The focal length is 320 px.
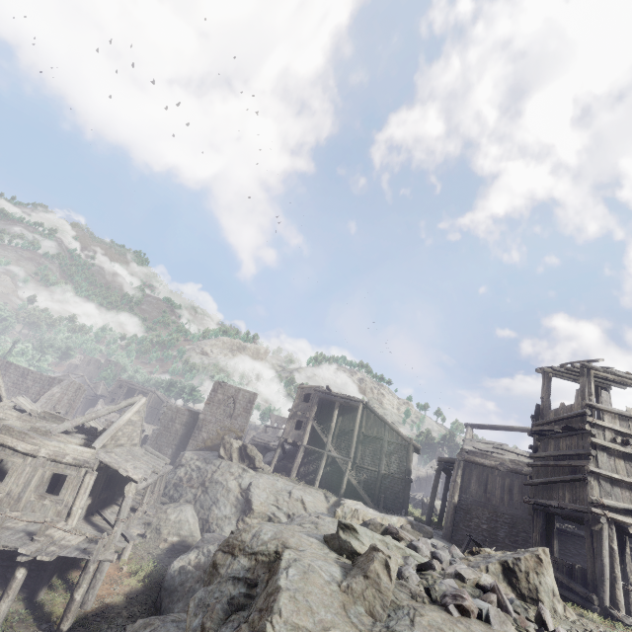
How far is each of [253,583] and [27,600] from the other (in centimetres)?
1352

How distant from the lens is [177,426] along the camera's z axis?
1612 inches

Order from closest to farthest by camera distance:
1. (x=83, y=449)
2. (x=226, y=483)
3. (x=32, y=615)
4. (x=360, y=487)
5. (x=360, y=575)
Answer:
(x=360, y=575), (x=32, y=615), (x=83, y=449), (x=226, y=483), (x=360, y=487)

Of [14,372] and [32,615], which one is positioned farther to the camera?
[14,372]

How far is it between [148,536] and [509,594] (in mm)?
22442

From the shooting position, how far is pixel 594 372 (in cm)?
1347

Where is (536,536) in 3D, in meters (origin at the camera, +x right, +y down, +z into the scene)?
(9.11, 9.11, 13.05)

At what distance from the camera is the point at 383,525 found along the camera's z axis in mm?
9602

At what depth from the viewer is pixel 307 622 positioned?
4.80 meters

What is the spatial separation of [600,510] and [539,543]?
3.48 meters

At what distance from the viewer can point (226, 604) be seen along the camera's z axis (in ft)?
20.0

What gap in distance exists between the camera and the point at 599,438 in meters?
11.7

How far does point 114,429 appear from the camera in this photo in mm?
16938

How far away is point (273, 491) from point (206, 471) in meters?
6.02

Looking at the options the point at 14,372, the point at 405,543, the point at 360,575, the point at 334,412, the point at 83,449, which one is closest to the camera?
the point at 360,575

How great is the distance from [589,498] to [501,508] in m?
10.4

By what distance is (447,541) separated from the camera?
19.1m

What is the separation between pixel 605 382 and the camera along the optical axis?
14.5 metres

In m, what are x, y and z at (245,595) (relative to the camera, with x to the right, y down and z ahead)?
(-1.39, 5.50, 6.20)

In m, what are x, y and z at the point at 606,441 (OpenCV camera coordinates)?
(10.64, 4.61, 11.56)

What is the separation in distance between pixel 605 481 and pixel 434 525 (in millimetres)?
19632

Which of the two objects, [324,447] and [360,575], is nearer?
[360,575]

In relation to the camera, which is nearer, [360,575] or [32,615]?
[360,575]
